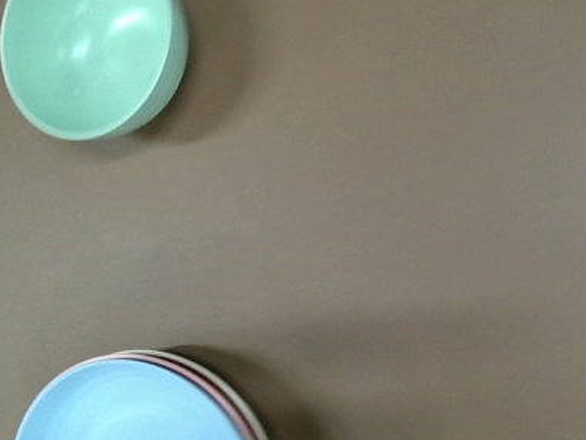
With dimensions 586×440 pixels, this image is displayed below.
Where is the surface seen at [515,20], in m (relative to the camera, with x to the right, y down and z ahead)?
(0.137, -0.122, 0.361)

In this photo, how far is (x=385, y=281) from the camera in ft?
1.258

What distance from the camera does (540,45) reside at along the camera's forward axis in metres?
0.354

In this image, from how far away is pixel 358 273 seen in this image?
1.281 ft

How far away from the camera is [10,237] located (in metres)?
0.494

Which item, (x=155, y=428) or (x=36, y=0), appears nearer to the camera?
(x=155, y=428)

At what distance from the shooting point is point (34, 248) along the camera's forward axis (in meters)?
0.484

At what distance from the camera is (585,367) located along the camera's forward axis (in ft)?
1.089

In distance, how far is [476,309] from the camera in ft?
1.180

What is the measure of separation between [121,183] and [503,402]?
12.10 inches

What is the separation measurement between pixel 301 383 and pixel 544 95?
24.2 cm

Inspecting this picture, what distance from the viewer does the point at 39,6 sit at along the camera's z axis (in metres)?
0.445

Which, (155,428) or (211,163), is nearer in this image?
(155,428)

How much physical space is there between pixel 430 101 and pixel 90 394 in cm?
29.4

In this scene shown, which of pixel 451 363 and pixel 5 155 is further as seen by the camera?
pixel 5 155

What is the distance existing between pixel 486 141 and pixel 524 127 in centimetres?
2.5

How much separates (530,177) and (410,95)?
9.3 centimetres

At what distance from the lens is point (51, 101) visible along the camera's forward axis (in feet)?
1.459

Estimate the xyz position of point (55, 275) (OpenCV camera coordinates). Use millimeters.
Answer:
(-177, 42, 476)

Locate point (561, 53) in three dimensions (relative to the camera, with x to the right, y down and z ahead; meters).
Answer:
(0.162, -0.101, 0.349)

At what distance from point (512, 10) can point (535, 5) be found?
14 millimetres

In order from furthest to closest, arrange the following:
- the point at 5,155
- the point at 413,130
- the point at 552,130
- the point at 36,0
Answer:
1. the point at 5,155
2. the point at 36,0
3. the point at 413,130
4. the point at 552,130

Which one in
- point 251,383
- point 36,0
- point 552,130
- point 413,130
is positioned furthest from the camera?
point 36,0
